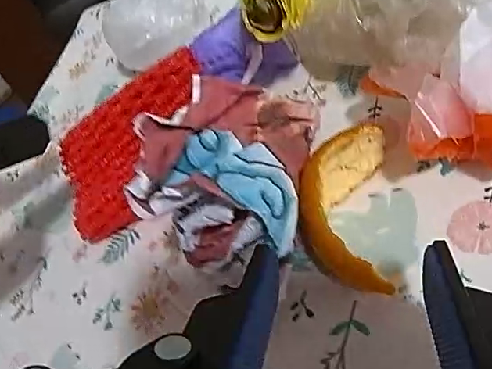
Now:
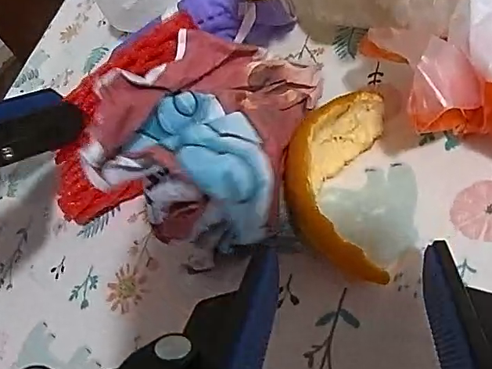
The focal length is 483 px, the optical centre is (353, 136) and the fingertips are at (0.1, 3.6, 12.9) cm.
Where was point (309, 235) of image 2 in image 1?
[320, 253]
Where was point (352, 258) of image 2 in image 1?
[360, 272]
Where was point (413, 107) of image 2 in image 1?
[411, 137]
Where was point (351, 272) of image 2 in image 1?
[358, 284]
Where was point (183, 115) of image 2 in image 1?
[208, 150]
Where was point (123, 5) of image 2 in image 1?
[135, 45]
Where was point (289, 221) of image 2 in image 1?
[302, 243]
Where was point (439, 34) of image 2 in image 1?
[432, 72]
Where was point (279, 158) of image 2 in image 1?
[297, 183]
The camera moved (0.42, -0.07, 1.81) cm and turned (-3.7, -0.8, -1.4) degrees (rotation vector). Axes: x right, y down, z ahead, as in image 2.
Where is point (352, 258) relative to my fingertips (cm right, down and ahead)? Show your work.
Match in image 1: (360, 272)
Lens distortion: too large to triangulate
Depth by eye: about 13.0 cm
Right of the camera = (x - centre x) * depth / focal length = (352 - 353) * 13.0 / 483 = 0.0 cm
Down from the camera = (y - centre y) * depth / focal length = (258 - 136) * 13.0 / 483 = 3.3 cm
From the fingertips = (right, down, depth) - fingertips = (0.0, 3.3, 13.0) - (0.1, 3.6, 12.9) = (-0.1, -0.3, 0.1) cm
Is that point where the fingertips would close? yes
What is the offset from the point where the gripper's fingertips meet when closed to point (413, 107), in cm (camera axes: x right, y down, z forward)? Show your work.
Match in image 1: (411, 137)
Lens distortion: small
With the camera's turn undone = (411, 137) rotated by (3.7, 0.8, 1.4) degrees = (418, 107)
Parallax in x = 418 - 413 = 5 px, too small to triangulate
Depth by eye: about 13.9 cm
Right of the camera = (x - centre x) * depth / focal length = (413 - 353) * 13.9 / 483 = 1.7 cm
Down from the camera = (y - centre y) * depth / focal length = (107 - 136) * 13.9 / 483 = -0.8 cm
From the fingertips = (right, down, depth) - fingertips = (1.7, -0.8, 13.9) - (0.1, 3.6, 12.9) = (1.6, -4.4, 1.0) cm
Is that point where the fingertips would close? no
